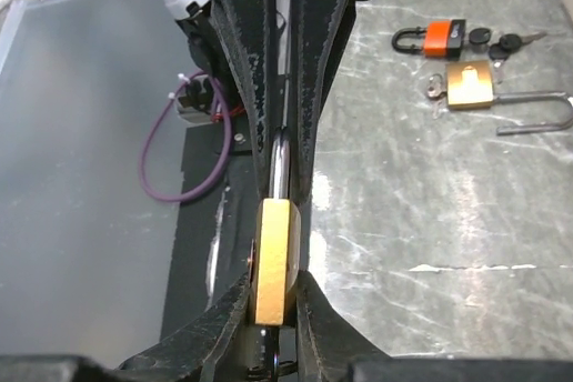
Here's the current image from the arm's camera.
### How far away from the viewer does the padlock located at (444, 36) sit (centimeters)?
It's 50.1 cm away.

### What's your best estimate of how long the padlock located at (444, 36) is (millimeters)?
87 mm, roughly.

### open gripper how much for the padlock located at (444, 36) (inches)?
Best guess: 1.5 in.

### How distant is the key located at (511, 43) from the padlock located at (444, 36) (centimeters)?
About 7.4 cm, straight-line.

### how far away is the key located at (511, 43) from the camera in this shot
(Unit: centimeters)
The depth is 48.8 cm.

